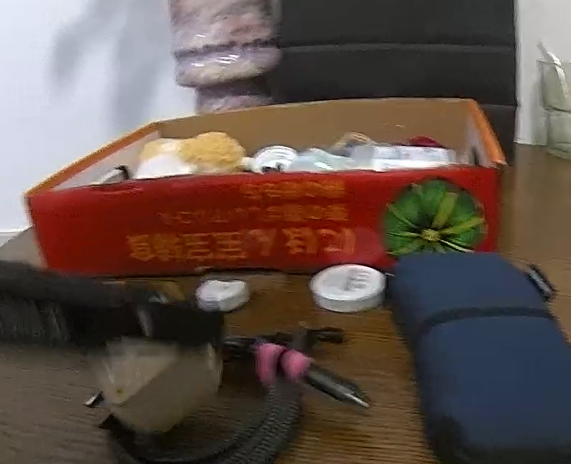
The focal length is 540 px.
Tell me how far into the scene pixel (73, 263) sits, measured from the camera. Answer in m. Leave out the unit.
0.377
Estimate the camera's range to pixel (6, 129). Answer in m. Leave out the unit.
0.950
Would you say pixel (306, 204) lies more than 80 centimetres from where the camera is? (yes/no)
no
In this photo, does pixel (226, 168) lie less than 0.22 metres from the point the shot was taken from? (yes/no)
no
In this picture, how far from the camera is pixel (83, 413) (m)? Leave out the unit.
0.240
